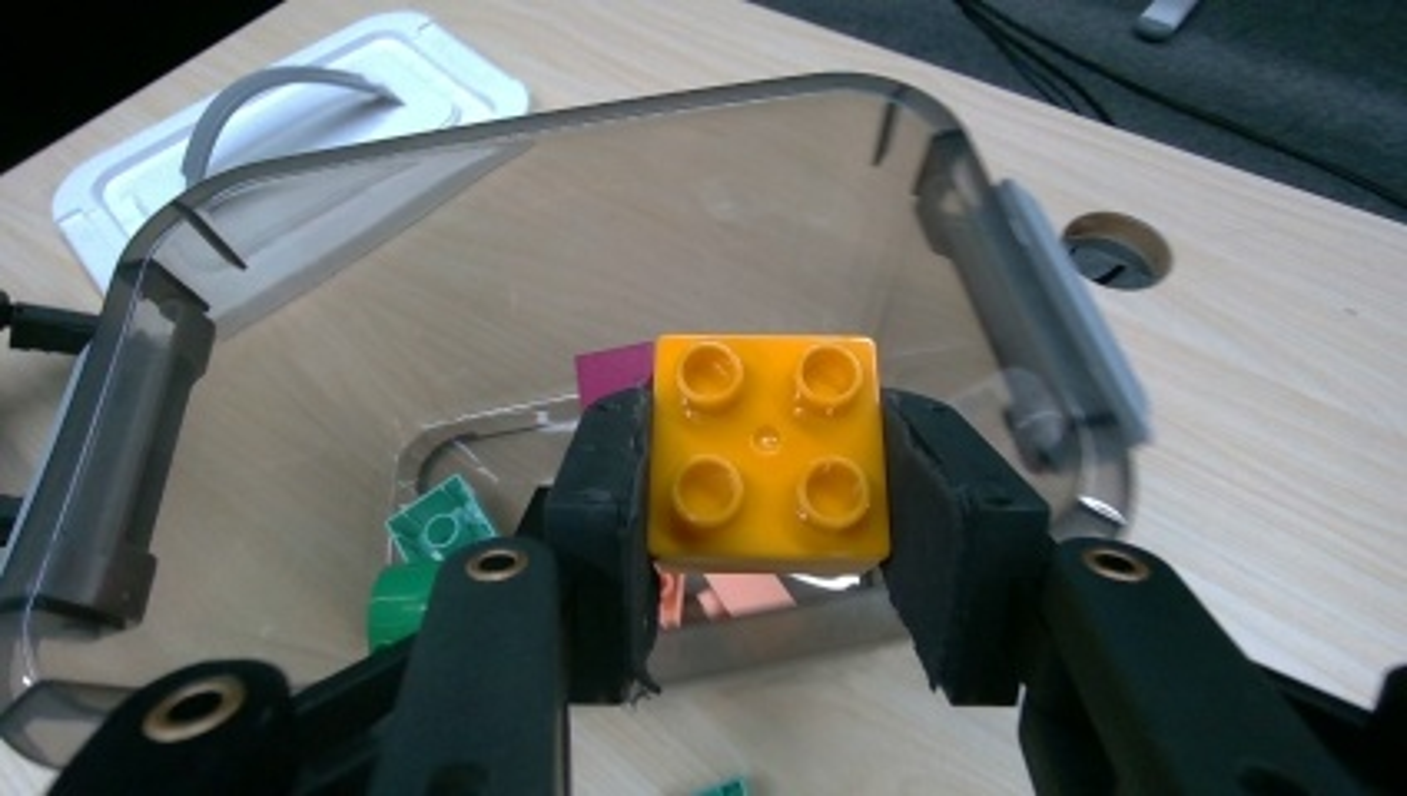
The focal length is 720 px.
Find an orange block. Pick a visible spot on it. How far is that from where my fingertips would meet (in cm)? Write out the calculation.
Where the fingertips would meet: at (759, 439), depth ≈ 11.2 cm
Orange block: at (768, 502), depth ≈ 9.4 cm
Forward = object depth - fingertip depth = 9.4 - 11.2 = -1.8 cm
Right of the fingertips ≈ 0.0 cm
Down from the fingertips ≈ 0.7 cm
Total distance = sqrt(forward^2 + right^2 + down^2) = sqrt((-1.8)^2 + 0.0^2 + 0.7^2) = 1.9 cm
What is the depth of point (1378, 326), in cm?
31.1
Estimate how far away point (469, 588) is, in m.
0.065
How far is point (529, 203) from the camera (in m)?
0.235
